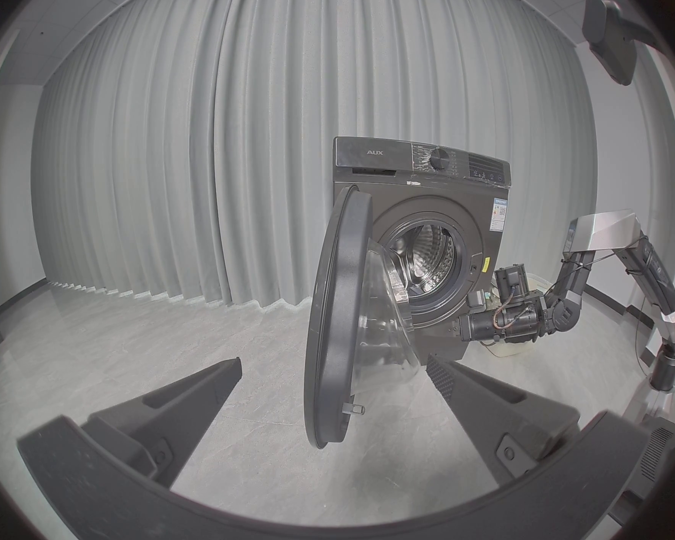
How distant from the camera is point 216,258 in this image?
103.2cm

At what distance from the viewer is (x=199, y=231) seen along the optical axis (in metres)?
1.002

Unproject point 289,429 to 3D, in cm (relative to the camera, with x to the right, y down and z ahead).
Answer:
(-14.9, 52.3, 53.3)

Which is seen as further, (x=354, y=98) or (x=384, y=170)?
(x=354, y=98)

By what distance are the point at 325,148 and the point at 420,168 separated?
619mm

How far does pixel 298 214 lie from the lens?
1.058m

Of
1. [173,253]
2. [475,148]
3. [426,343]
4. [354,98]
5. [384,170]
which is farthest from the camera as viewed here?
[173,253]

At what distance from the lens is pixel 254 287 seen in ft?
3.878

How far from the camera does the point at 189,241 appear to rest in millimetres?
1051

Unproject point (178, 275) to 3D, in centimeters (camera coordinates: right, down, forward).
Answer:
(-105.7, 4.4, 108.8)

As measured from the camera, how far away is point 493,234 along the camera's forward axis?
0.566 m

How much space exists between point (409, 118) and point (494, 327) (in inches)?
43.67

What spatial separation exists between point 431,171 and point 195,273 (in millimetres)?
1400

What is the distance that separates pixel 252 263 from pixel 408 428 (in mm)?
1097

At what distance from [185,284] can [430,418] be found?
152.5 centimetres

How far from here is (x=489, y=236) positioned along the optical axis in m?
0.570

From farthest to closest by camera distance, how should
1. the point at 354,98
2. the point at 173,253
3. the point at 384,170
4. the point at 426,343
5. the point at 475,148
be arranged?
the point at 173,253
the point at 475,148
the point at 354,98
the point at 426,343
the point at 384,170

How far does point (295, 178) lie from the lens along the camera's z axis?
0.983 meters

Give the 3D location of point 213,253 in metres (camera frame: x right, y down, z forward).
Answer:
(-0.768, -0.095, 1.092)

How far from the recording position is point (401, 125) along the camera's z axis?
862 mm

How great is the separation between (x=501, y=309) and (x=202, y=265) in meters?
1.376

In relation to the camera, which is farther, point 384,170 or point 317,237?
point 317,237

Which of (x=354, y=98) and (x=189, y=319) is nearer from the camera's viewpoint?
(x=354, y=98)
